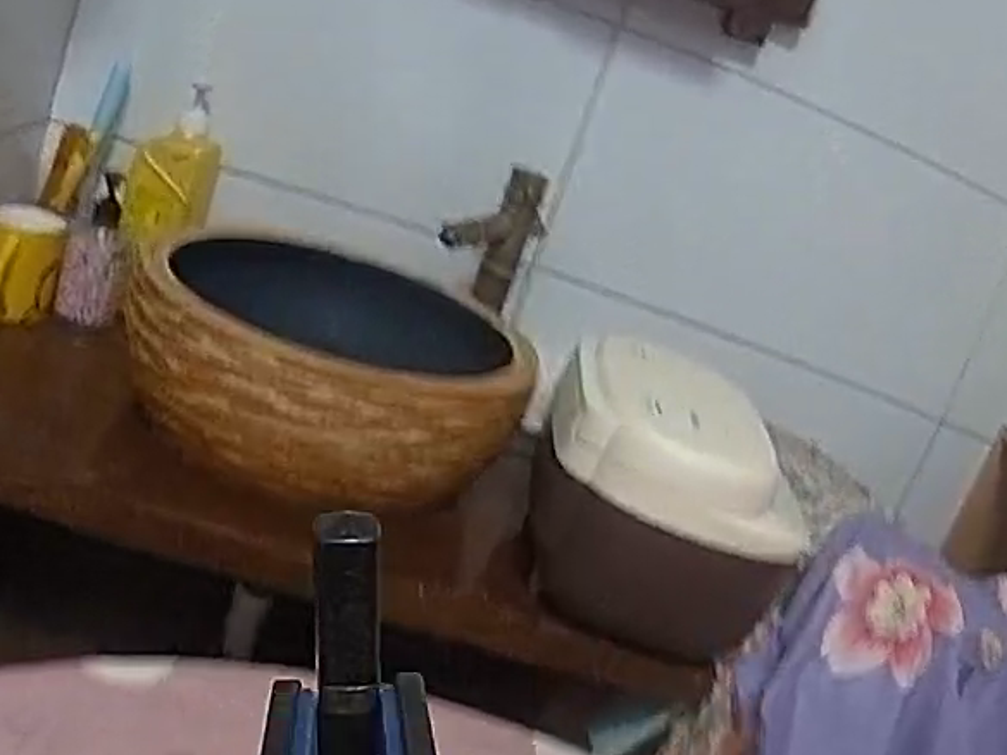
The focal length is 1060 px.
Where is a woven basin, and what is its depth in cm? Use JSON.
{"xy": [311, 376], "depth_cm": 82.1}
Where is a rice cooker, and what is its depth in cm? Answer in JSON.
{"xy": [666, 523], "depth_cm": 78.0}
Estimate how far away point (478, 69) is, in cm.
113.4
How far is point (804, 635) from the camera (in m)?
0.871
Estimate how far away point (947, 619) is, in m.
0.833
